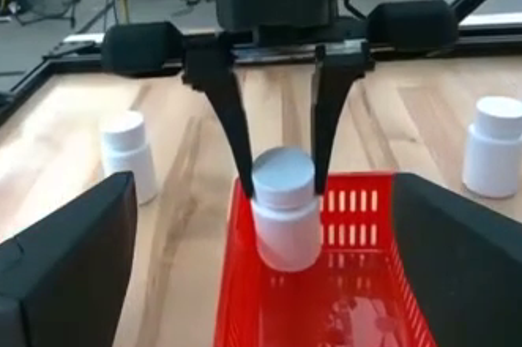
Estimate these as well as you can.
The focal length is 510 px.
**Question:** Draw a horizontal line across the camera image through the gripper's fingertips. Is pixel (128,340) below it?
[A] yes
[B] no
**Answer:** A

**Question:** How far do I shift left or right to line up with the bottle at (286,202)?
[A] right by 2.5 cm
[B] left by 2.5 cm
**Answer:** A

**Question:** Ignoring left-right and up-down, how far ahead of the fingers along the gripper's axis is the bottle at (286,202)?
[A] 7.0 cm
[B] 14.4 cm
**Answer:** B

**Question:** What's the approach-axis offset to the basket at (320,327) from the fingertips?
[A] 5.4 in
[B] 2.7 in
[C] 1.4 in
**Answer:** A

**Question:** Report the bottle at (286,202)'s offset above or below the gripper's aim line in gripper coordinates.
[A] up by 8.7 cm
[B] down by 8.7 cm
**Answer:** B

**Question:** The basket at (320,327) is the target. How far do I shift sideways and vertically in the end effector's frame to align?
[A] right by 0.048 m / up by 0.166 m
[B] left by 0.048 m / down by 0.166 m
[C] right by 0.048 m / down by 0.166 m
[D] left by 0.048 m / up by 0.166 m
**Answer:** C

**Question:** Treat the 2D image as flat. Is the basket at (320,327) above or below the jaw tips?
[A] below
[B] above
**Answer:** A

